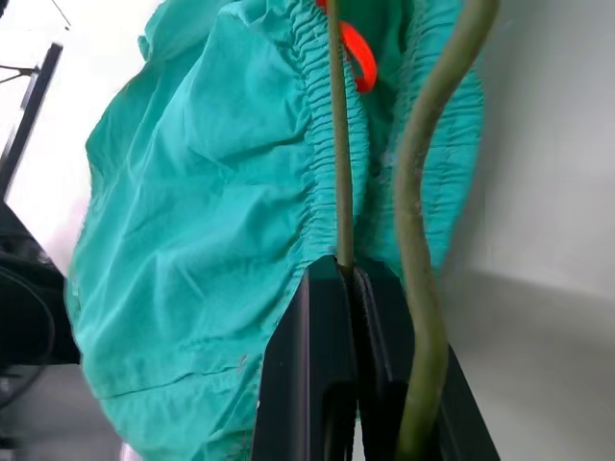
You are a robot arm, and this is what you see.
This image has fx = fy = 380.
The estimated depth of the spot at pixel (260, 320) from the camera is 11 cm.
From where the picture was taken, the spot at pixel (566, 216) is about 10 cm away.
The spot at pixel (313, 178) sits 11 cm from the camera.
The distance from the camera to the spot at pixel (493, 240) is 11 cm.
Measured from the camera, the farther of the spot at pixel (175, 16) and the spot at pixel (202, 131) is the spot at pixel (175, 16).
